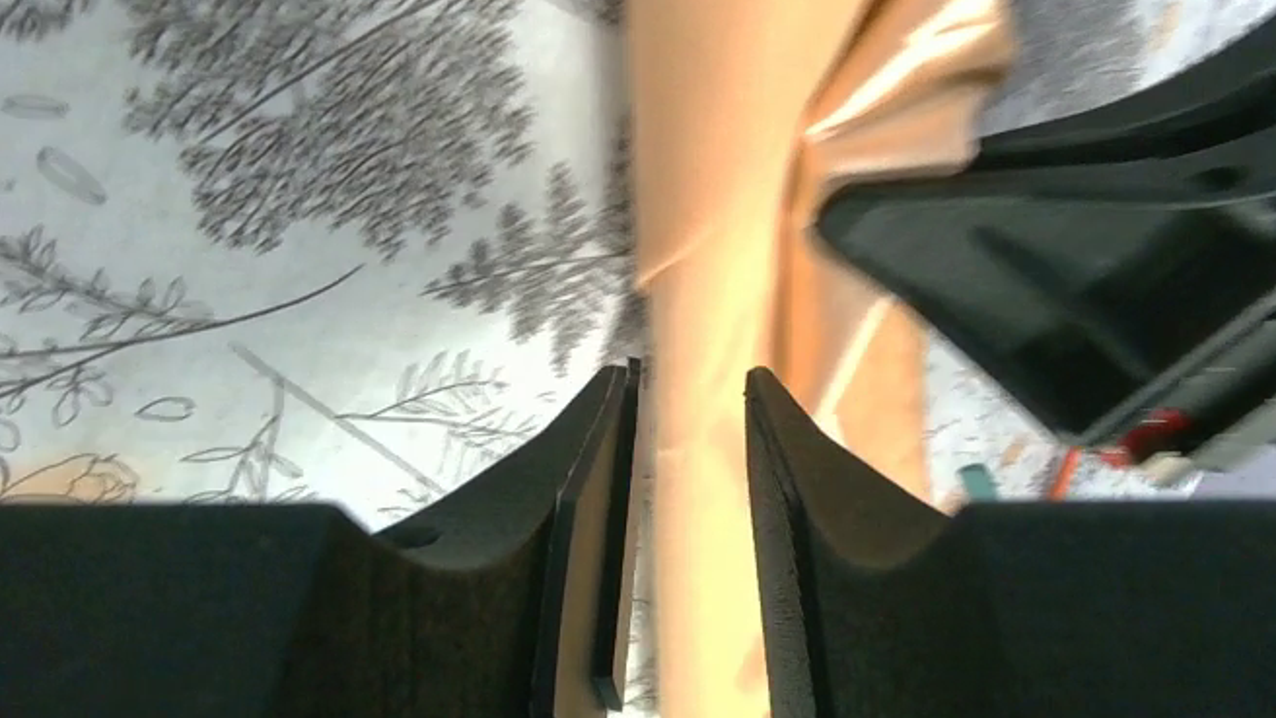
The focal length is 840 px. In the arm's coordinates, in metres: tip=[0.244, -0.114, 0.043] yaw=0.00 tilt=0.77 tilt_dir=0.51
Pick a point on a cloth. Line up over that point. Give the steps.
Cloth: at (251, 277)
Spot straight below the gripper: (579, 293)
Offset right in the picture ≈ -0.058 m
Offset up in the picture ≈ 0.026 m
Picture right, in the arm's axes = (cos(yaw), sin(yaw)) = (cos(0.00), sin(0.00)) = (1.000, 0.000)
Picture up, in the arm's axes = (-sin(yaw), cos(yaw)) = (0.000, 1.000)
Move = offset right × picture right + offset up × picture up = -0.058 × (1.000, 0.000) + 0.026 × (0.000, 1.000) = (-0.058, 0.026) m
Target = tip + move = (0.244, -0.114) + (-0.058, 0.026) = (0.186, -0.088) m
Distance to move = √((-0.058)² + 0.026²) = 0.064 m
Lined up already (within 0.02 m)? 0.064 ≥ 0.02, so no
